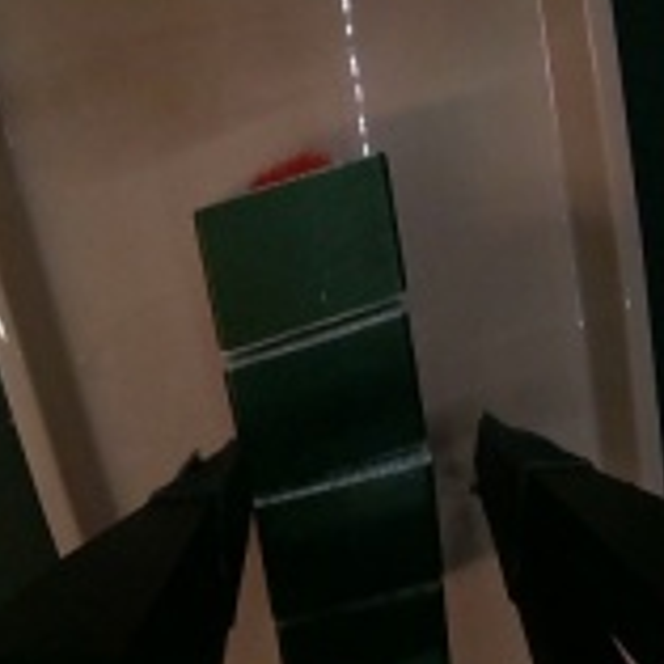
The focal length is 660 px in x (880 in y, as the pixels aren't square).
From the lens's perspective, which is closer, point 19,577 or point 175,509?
point 175,509

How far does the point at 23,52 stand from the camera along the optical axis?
0.159 meters

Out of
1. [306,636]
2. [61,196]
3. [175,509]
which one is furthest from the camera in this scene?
[61,196]

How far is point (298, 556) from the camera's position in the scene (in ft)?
0.424

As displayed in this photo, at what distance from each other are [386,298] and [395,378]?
0.038 ft

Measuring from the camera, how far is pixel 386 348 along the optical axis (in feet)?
0.406

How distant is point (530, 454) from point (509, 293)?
0.214 ft

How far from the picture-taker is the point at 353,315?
12.3 cm

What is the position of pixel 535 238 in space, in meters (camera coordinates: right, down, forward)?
(0.054, -0.018, 0.178)

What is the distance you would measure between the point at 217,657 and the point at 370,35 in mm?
115

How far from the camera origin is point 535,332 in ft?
0.595

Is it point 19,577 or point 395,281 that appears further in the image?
point 19,577

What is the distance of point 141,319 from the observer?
0.170 metres

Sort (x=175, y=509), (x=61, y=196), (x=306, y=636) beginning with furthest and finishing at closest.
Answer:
(x=61, y=196) > (x=306, y=636) > (x=175, y=509)

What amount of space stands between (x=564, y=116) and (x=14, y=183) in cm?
13.8

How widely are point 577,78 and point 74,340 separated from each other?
5.38 inches

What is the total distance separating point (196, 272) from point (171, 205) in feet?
0.046

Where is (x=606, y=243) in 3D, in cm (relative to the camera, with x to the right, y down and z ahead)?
(7.1, -1.7, 17.2)

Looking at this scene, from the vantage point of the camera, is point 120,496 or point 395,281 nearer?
point 395,281

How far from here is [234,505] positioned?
130mm

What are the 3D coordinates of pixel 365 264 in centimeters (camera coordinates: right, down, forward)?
(0.6, -0.9, 12.2)

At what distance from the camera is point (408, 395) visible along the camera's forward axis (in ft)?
0.409

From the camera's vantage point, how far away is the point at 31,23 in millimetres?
158
